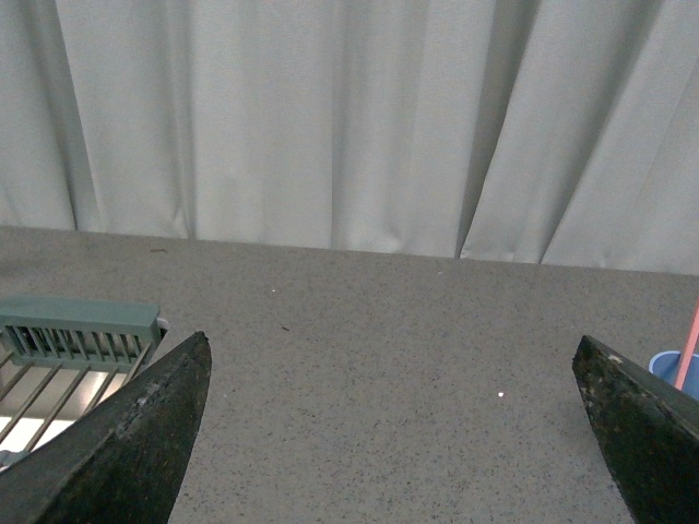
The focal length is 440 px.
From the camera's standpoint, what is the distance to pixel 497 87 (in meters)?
0.533

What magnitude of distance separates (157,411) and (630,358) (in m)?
0.565

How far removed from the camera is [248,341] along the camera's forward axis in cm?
48.9

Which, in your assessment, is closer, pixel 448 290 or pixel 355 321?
pixel 355 321

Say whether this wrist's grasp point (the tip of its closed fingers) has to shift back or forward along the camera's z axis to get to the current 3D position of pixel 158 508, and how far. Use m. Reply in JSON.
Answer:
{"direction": "back", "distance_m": 0.023}

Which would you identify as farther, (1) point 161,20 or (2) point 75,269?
(2) point 75,269

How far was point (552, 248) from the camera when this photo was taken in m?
0.647

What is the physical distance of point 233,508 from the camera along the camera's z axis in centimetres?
33.6

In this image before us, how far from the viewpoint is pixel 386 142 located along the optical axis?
569 mm

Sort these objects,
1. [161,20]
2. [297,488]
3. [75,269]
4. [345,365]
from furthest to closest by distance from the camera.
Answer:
[75,269] → [161,20] → [345,365] → [297,488]

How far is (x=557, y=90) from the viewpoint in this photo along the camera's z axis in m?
0.520

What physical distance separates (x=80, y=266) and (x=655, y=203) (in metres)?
0.797

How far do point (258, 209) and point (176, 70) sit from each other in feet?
0.670

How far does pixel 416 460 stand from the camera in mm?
380

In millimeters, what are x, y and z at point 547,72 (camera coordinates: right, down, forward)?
(231, -229, 504)

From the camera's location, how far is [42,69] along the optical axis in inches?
21.58

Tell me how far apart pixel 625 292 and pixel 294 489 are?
53.3 cm

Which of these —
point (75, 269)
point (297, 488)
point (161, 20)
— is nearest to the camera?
point (297, 488)

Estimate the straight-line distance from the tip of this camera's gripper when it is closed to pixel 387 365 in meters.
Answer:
0.380

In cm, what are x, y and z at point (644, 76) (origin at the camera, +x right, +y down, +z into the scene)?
(34.1, -22.1, 49.8)

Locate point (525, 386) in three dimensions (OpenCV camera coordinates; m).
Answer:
(0.187, 0.125, 0.458)

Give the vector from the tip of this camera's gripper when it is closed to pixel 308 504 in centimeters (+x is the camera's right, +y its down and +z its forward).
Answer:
(-4.1, 16.6, 24.1)

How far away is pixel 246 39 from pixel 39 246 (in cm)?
41.8

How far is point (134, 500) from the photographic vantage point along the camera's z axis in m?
0.071

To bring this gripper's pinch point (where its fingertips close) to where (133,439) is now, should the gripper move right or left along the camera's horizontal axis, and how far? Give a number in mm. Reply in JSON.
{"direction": "left", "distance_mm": 44}

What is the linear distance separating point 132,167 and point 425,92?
16.11 inches

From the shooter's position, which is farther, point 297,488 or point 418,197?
point 418,197
